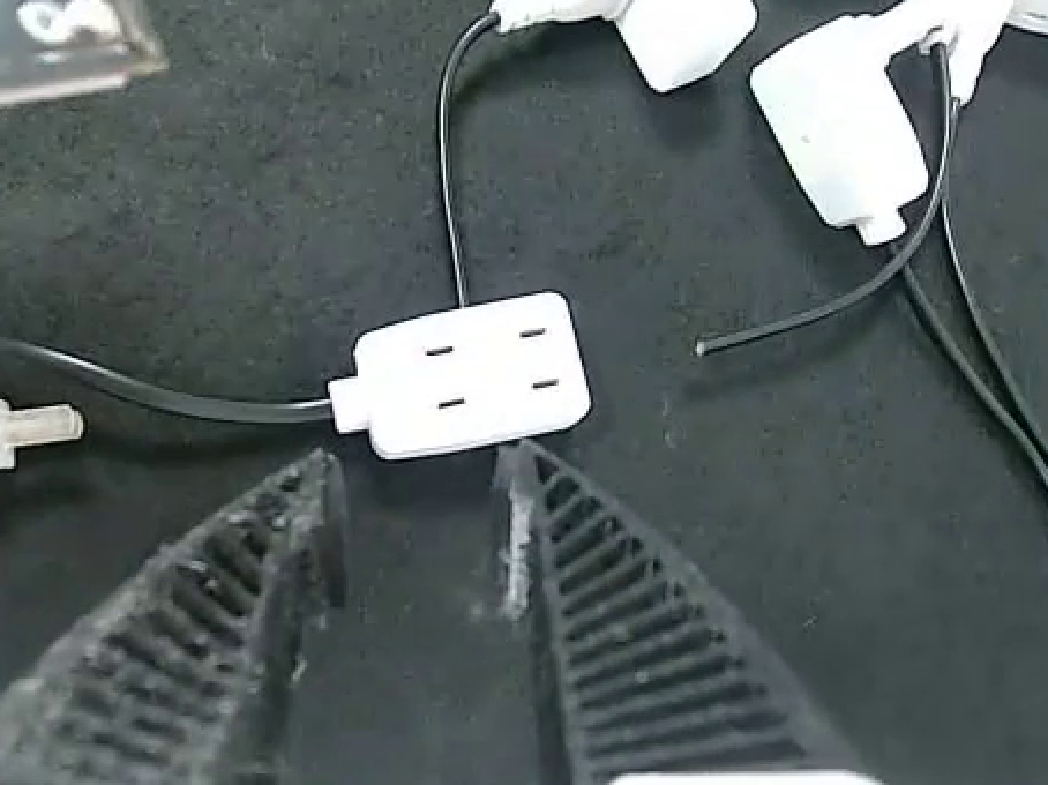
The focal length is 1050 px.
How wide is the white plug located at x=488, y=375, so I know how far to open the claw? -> 3.1 centimetres
